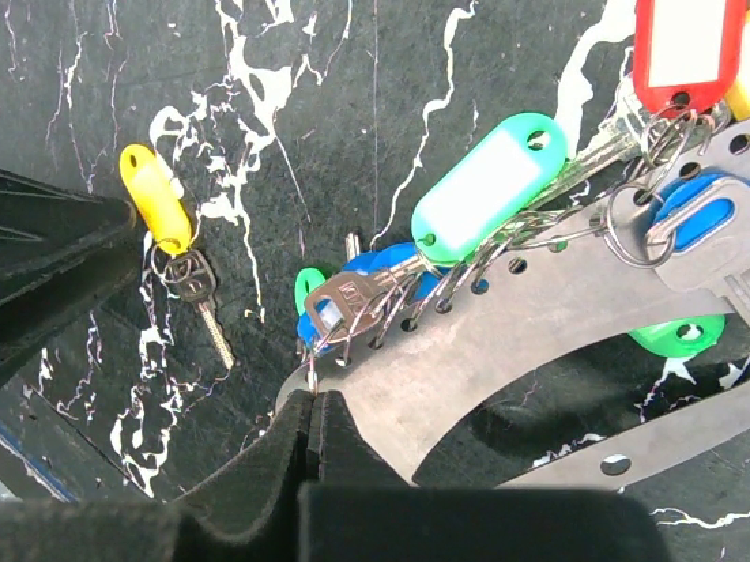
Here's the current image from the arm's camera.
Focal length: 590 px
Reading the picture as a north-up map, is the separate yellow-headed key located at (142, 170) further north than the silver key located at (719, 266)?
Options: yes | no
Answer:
yes
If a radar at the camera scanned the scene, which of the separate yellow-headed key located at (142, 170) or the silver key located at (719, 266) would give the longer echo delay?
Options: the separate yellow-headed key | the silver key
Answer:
the separate yellow-headed key
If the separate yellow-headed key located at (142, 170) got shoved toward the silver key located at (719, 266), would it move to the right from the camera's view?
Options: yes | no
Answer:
yes
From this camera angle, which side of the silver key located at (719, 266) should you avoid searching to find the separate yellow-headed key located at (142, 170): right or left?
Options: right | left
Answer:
right
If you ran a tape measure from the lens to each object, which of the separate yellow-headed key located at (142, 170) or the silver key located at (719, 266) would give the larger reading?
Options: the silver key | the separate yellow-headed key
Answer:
the separate yellow-headed key
